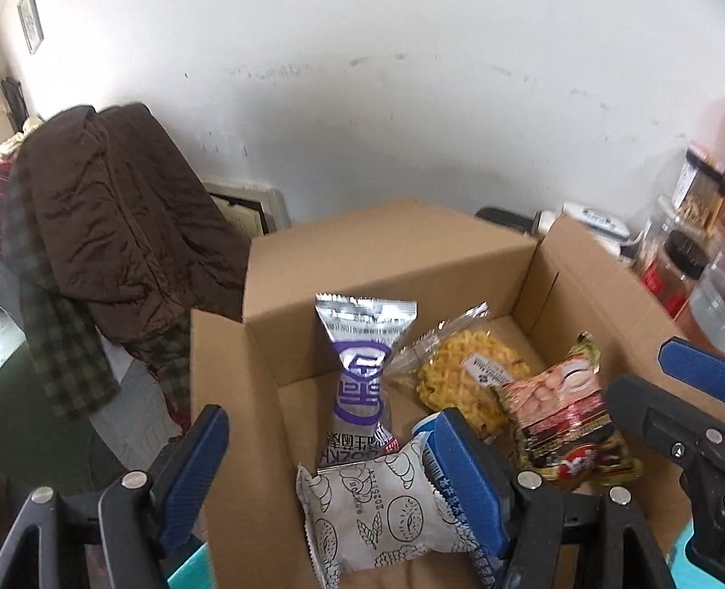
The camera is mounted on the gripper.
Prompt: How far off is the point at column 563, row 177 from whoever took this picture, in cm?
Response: Around 38.7 cm.

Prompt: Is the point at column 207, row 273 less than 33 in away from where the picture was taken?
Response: Yes.

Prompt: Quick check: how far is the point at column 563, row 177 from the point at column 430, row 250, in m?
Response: ~0.285 m

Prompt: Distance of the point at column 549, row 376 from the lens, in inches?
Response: The point at column 549, row 376 sits about 6.9 in away.

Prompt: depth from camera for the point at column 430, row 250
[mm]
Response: Roughly 259 mm from the viewpoint.

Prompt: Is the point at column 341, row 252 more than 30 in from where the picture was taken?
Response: No.

